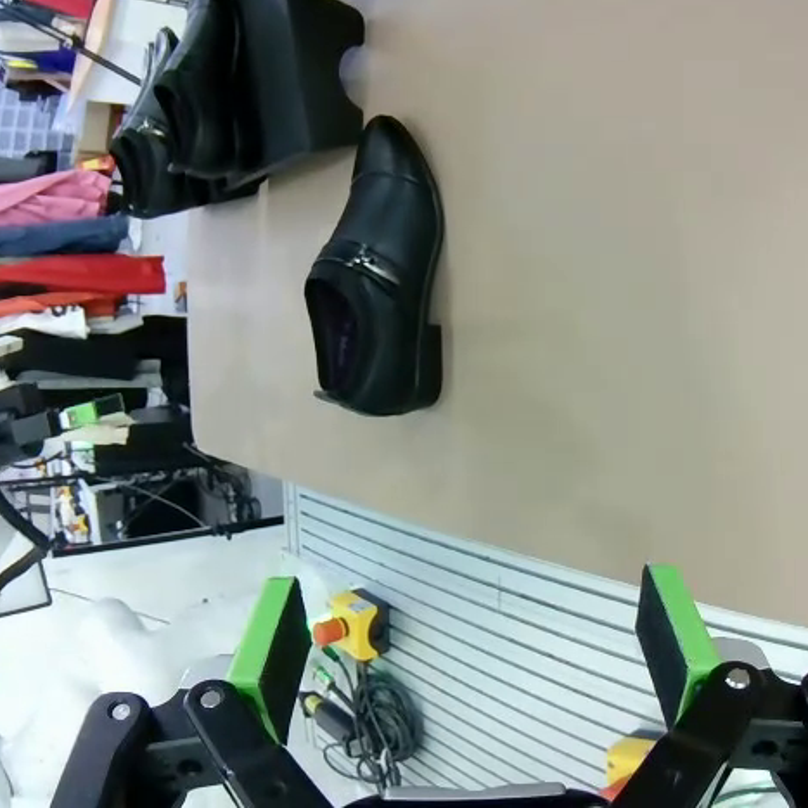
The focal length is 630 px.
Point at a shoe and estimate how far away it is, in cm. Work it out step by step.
Pixel: (367, 288)
Endpoints: (314, 264), (435, 266)
Apparent size = sqrt((435 - 314)^2 + (266 - 264)^2) = 121 px
Real size: about 10.2 cm
Depth = focal length * real size / apparent size = 630 * 10.2 / 121 = 53.1 cm
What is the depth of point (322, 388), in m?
0.51
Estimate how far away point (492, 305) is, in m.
0.49
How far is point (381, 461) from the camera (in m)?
0.61
